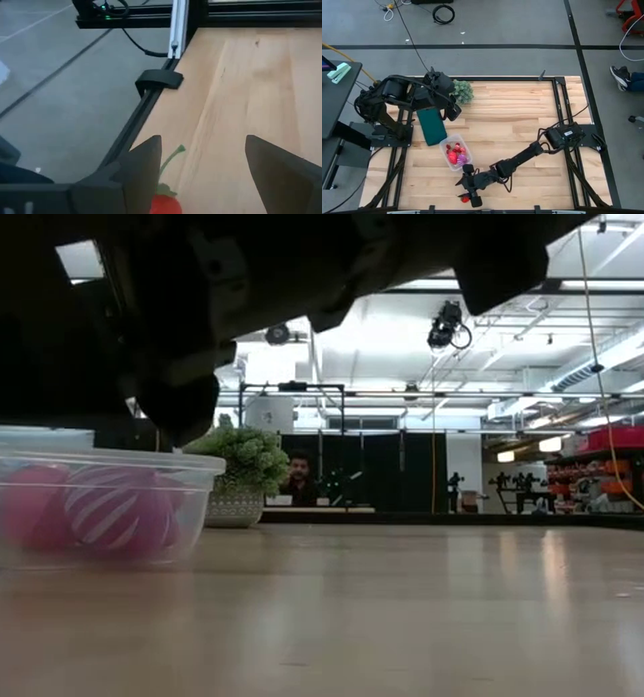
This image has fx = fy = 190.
gripper-closest of the green stem located at column 165, row 190 and the black frame rail located at column 137, row 116: green stem
